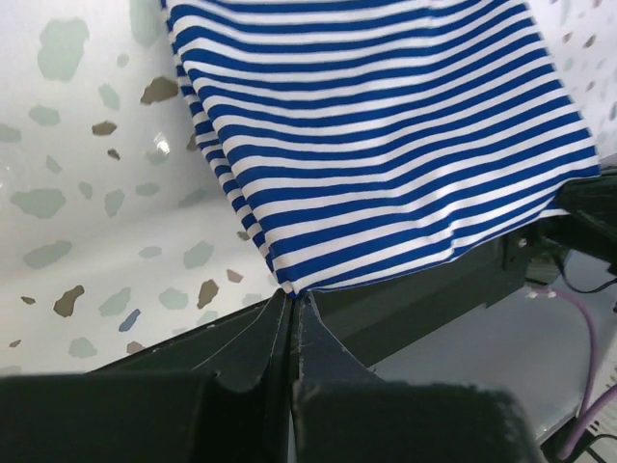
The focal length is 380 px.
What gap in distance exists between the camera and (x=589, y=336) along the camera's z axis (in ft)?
1.76

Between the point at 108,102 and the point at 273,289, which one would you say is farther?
the point at 273,289

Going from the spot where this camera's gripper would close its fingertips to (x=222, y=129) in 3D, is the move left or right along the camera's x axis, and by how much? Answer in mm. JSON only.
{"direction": "left", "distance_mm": 29}

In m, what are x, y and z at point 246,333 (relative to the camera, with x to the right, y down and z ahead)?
(-0.018, 0.026, 0.098)

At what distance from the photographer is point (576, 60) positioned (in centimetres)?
33.9

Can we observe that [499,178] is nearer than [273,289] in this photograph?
Yes

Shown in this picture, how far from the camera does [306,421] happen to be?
0.101 feet

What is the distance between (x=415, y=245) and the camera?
17.2 cm

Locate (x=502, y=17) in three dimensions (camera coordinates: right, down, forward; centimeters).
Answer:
(10.4, -12.0, 20.5)

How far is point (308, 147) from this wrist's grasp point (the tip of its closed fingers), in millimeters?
68

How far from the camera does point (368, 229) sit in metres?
0.16

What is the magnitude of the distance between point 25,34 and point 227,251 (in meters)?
0.14

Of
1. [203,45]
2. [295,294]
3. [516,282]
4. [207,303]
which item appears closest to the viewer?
[295,294]

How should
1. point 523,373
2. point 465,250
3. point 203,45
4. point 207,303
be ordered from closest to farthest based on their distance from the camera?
point 203,45 → point 465,250 → point 207,303 → point 523,373

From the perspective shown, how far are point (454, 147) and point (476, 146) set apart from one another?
1.2 centimetres

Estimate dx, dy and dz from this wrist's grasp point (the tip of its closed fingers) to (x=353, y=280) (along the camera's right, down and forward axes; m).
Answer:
(0.024, -0.006, 0.004)

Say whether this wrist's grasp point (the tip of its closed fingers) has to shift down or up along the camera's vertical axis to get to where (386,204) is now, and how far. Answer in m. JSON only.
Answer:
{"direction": "up", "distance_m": 0.039}

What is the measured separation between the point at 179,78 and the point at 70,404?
0.18 meters

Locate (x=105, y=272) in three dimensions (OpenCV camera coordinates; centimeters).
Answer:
(-11.2, 2.0, 19.9)

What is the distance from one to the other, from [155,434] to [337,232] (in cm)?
12.7

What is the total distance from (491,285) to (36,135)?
404 mm

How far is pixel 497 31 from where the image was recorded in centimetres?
20.5

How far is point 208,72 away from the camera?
16.0cm

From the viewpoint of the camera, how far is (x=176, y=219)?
208mm

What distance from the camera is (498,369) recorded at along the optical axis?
0.47 m

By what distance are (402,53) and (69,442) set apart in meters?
0.22
